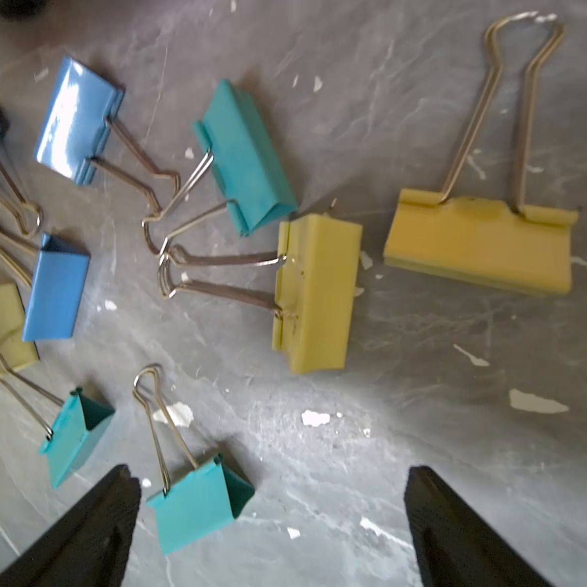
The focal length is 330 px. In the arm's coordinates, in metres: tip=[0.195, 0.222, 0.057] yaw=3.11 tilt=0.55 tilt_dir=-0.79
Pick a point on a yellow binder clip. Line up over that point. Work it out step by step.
Yellow binder clip: pixel (482, 241)
Spot straight below the gripper: (317, 408)
Error right in the image ~ 0.055 m
Error up in the image ~ 0.066 m
Image right, in the arm's axes = (cos(yaw), sin(yaw)) = (cos(3.11), sin(3.11)) = (-1.000, 0.032)
Image up, in the arm's axes = (-sin(yaw), cos(yaw)) = (-0.032, -1.000)
Move = error right * image right + error up * image up = 0.055 * (-1.000, 0.032) + 0.066 * (-0.032, -1.000) = (-0.057, -0.064) m
Goal = tip + move = (0.195, 0.222) + (-0.057, -0.064) = (0.138, 0.158) m
Distance to move = sqrt((-0.057)**2 + (-0.064)**2) = 0.086 m
Already lined up (within 0.02 m)? 0.086 >= 0.02, so no
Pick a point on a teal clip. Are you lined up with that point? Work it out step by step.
Teal clip: pixel (198, 504)
Spot straight below the gripper: (317, 408)
Error right in the image ~ -0.052 m
Error up in the image ~ -0.047 m
Image right, in the arm's axes = (cos(yaw), sin(yaw)) = (cos(3.11), sin(3.11)) = (-1.000, 0.032)
Image up, in the arm's axes = (-sin(yaw), cos(yaw)) = (-0.032, -1.000)
Move = error right * image right + error up * image up = -0.052 * (-1.000, 0.032) + (-0.047) * (-0.032, -1.000) = (0.054, 0.045) m
Goal = tip + move = (0.195, 0.222) + (0.054, 0.045) = (0.249, 0.267) m
Distance to move = sqrt(0.054**2 + 0.045**2) = 0.070 m
Lined up (within 0.02 m)? 0.070 >= 0.02, so no
